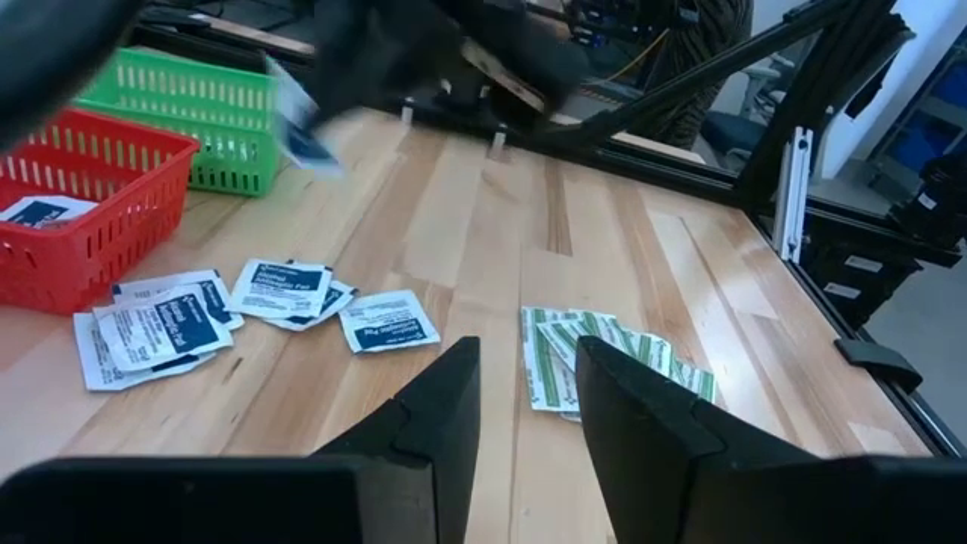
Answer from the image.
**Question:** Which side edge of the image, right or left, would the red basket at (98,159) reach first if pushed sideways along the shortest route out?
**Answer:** left

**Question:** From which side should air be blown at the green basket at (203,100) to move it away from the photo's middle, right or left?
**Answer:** right

